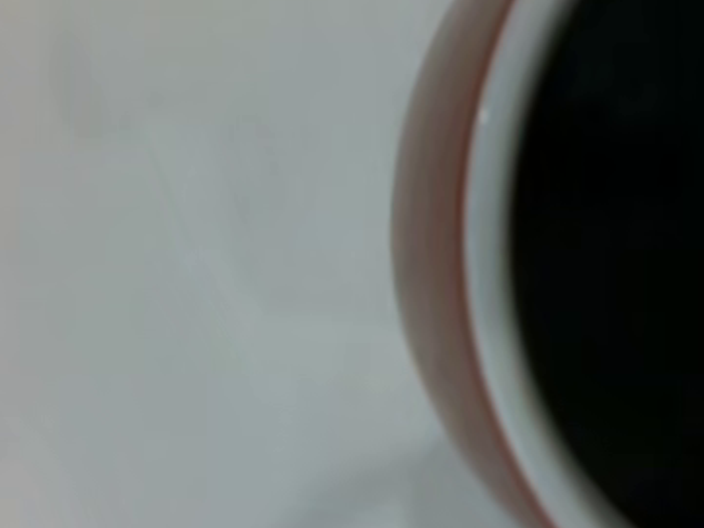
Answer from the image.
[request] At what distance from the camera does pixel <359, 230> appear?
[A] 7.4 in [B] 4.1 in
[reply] A
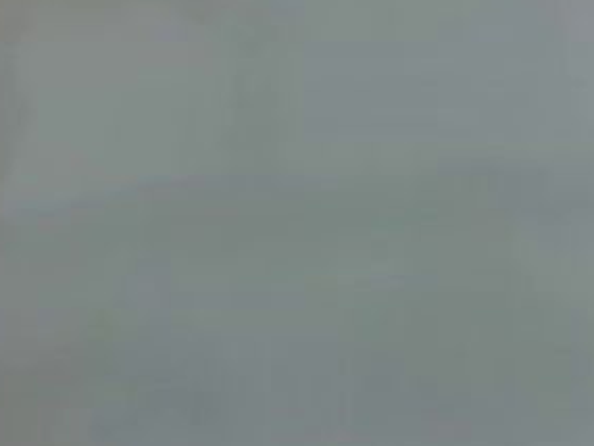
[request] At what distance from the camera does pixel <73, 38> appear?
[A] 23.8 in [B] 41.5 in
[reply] A
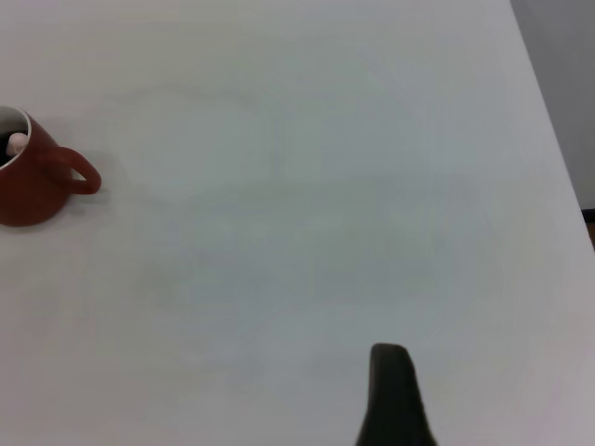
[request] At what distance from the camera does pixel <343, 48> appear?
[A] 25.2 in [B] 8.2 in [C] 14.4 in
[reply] A
